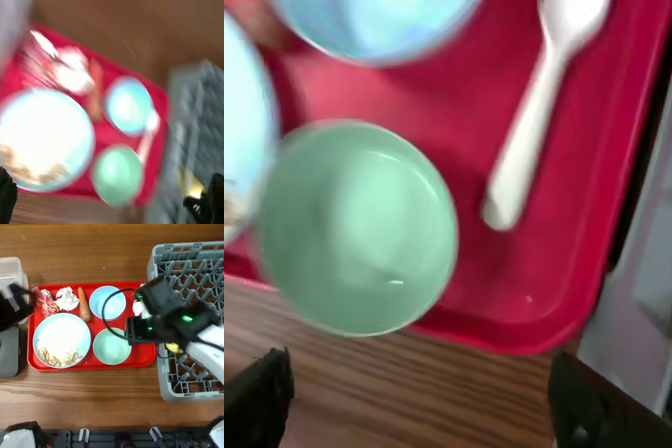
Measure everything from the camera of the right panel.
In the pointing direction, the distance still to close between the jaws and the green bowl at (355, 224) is 17.0 cm.
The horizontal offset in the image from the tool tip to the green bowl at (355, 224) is 4.3 cm to the left.
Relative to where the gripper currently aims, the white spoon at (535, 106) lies 6.5 cm to the right and 3.6 cm up.
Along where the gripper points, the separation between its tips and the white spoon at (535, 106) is 16.3 cm.
